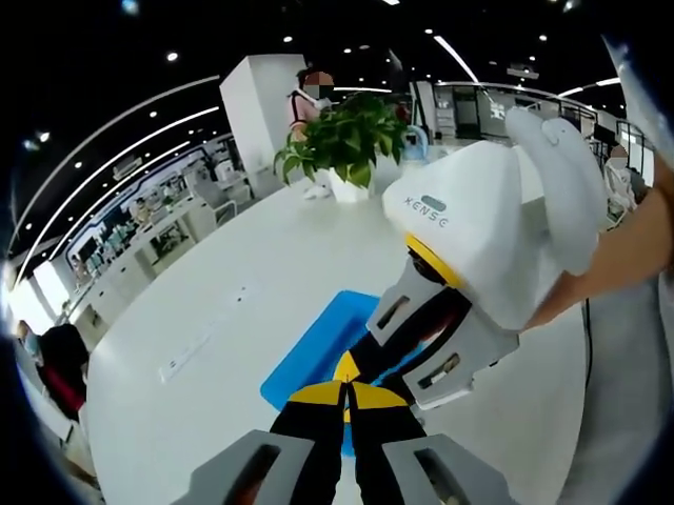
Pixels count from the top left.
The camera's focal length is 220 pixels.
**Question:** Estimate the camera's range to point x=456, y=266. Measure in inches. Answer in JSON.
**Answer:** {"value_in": 2.4}

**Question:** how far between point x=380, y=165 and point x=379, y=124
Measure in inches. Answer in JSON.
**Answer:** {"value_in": 20.5}

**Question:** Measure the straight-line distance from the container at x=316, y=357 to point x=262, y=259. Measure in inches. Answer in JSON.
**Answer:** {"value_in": 13.8}

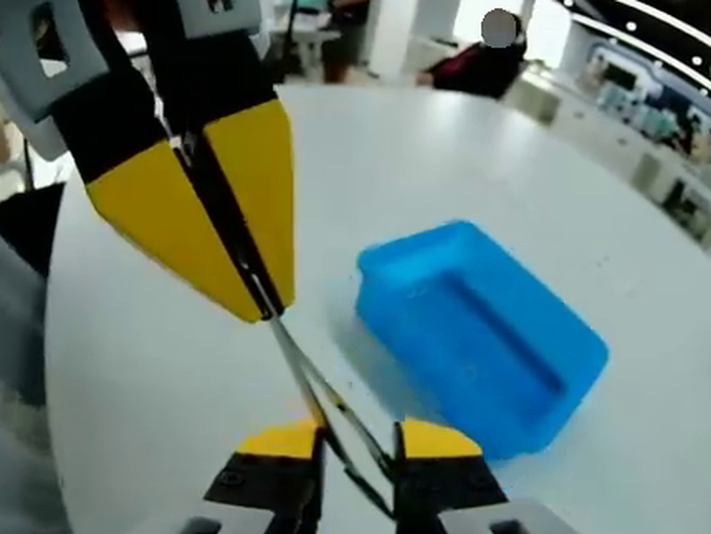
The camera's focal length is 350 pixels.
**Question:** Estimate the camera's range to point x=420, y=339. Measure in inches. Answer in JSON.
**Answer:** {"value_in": 8.5}

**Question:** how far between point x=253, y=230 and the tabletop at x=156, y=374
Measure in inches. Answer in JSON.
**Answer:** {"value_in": 7.1}

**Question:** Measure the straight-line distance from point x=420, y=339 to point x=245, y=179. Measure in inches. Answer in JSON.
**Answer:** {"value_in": 6.6}

